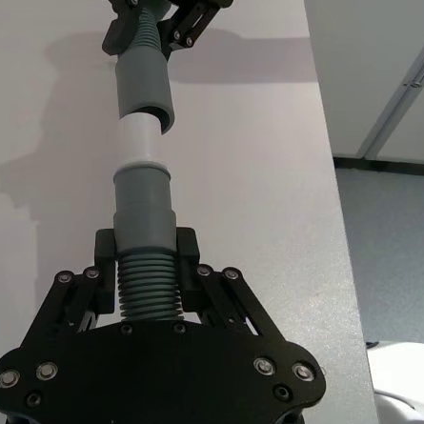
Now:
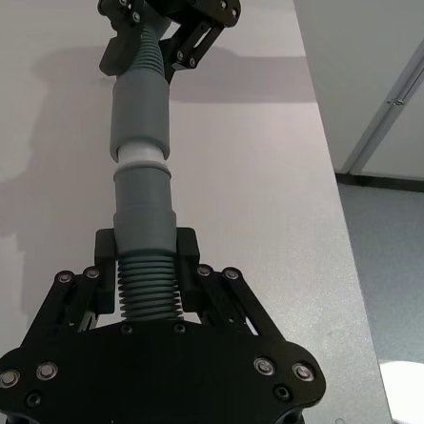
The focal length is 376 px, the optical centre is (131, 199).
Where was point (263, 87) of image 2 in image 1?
[266, 67]
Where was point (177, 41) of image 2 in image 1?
[175, 22]
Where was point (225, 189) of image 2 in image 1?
[224, 164]
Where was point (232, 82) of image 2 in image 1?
[235, 63]
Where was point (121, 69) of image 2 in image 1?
[121, 48]
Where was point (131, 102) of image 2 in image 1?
[130, 78]
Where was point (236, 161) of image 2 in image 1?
[236, 138]
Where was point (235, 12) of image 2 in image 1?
out of view
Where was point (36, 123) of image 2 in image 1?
[47, 105]
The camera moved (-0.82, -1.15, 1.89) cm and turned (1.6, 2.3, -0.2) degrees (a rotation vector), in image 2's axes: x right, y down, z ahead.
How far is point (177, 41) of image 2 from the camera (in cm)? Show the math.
Same point in image 1: (175, 22)
Lens distortion: small
Corrected for the turn = (175, 22) rotated by (-1.6, -2.3, 0.2) degrees = (160, 35)
Disparity in x = 160 - 177 = -17 px
Pixels from centre = 160 - 131 = 29 px
Depth = (focal length * move right - pixels from centre * move ahead) / disparity = (376 * (-0.82) - 29 * 1.89) / (-17) = (-308.32 - 54.81) / (-17) = -363.13 / (-17) = 21.4 cm
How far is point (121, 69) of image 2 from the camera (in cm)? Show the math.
Same point in image 1: (121, 48)
Lens distortion: small
Corrected for the turn = (121, 48) rotated by (-1.6, -2.3, 0.2) degrees = (107, 60)
Disparity in x = 107 - 121 = -14 px
Pixels from centre = 107 - 131 = -24 px
Depth = (focal length * move right - pixels from centre * move ahead) / disparity = (376 * (-0.82) - (-24) * 1.89) / (-14) = (-308.32 - (-45.36)) / (-14) = -262.96 / (-14) = 18.8 cm
